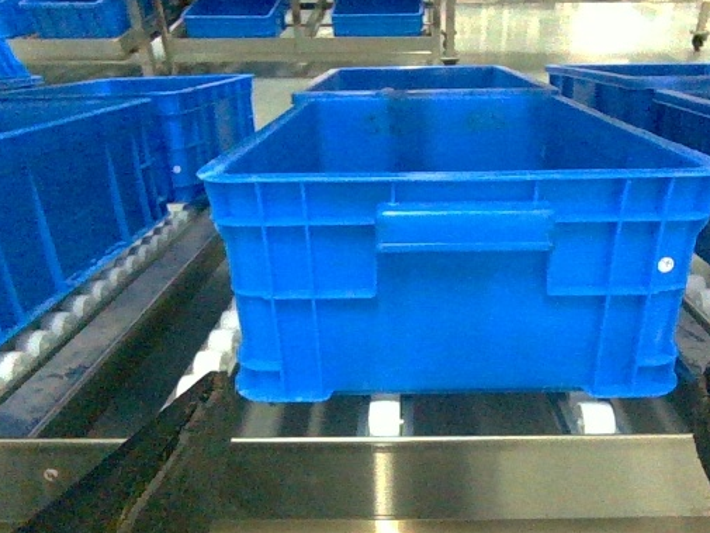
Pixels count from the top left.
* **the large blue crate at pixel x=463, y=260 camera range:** 34cm.
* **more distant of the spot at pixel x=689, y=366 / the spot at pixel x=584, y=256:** The spot at pixel x=689, y=366.
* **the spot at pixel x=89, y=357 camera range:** 45cm.
